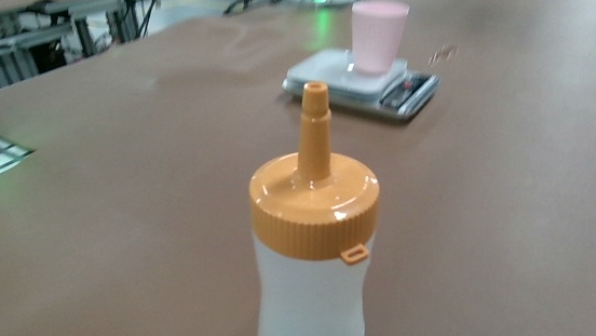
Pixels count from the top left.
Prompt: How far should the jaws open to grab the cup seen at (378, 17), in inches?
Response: 2.6 in

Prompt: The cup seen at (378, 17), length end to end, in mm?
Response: 98 mm

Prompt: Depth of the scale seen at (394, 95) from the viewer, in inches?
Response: 22.6 in

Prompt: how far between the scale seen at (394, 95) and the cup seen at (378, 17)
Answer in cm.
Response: 10.3 cm

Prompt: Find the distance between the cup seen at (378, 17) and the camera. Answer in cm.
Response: 54.6 cm

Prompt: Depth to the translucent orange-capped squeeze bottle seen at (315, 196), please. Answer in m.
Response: 0.158 m

